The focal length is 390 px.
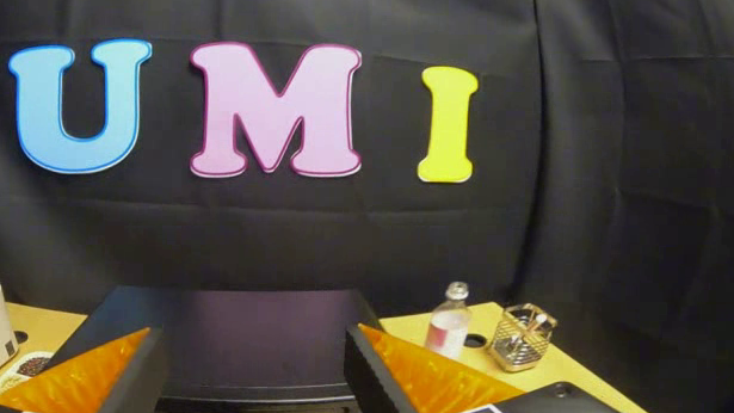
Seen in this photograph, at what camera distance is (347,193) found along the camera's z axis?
0.86m

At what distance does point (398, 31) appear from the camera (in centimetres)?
84.6

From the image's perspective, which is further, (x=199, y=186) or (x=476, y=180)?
(x=476, y=180)

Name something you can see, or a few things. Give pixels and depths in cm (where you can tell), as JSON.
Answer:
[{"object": "toaster oven", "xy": [239, 399], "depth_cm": 25.1}, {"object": "wire basket", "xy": [525, 336]}, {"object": "small bottle", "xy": [450, 320], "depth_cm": 54.0}]

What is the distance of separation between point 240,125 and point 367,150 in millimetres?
283

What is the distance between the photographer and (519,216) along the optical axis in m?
1.10

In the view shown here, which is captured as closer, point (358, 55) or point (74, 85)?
point (74, 85)

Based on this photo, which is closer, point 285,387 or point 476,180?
point 285,387

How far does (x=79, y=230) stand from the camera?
2.065 feet

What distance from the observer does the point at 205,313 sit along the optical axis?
0.40 m

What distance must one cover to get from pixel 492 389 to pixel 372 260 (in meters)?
0.82

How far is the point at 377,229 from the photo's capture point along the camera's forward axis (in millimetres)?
900

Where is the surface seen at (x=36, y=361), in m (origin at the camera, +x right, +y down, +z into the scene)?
(-0.474, 0.300, 0.397)

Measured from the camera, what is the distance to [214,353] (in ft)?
1.03

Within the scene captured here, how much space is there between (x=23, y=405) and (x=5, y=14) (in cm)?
95.3

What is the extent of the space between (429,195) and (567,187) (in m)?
0.47

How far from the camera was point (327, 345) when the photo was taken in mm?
360

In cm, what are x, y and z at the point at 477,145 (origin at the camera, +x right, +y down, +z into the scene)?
(29.7, -17.3, 98.7)
